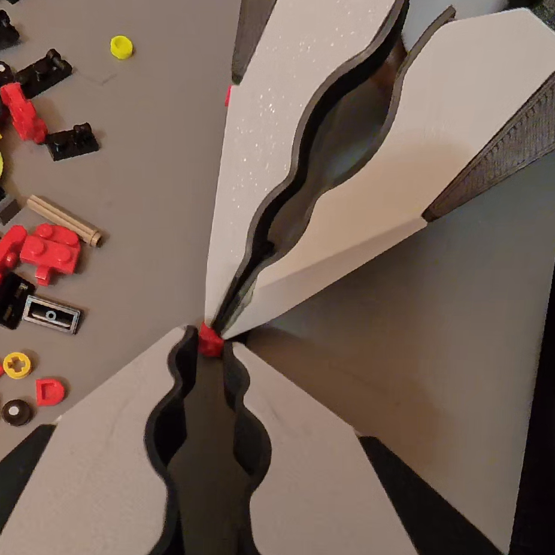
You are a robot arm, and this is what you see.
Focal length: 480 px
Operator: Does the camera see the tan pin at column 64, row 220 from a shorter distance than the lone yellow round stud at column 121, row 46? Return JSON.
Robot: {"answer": true}
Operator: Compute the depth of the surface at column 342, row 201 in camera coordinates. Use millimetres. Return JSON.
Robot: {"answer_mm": 130}
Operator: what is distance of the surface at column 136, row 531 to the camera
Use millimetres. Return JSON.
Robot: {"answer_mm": 65}
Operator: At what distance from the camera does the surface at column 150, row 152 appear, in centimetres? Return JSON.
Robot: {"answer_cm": 18.4}
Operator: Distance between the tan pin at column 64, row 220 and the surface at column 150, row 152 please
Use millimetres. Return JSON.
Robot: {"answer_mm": 44}
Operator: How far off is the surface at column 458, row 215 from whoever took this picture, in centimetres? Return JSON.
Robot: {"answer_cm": 22.6}
